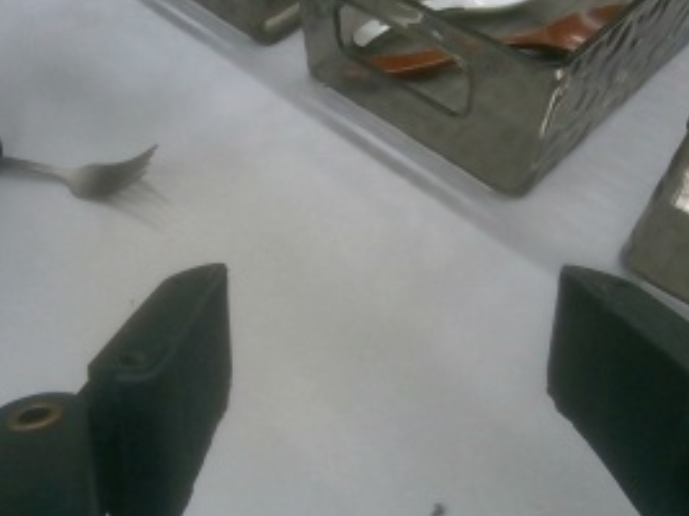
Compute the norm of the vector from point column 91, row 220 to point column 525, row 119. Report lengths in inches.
They're about 8.3 in apart.

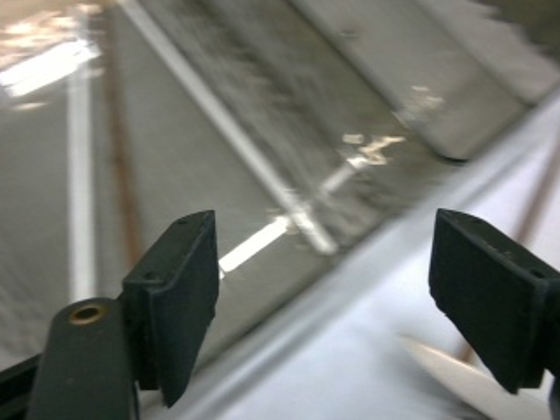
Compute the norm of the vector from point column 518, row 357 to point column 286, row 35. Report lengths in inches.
They're about 10.2 in apart.

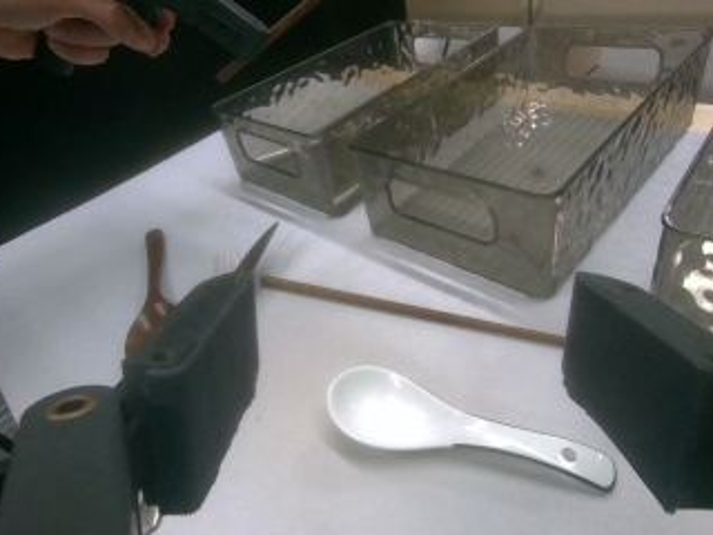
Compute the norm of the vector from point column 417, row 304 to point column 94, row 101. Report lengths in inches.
They're about 45.8 in apart.

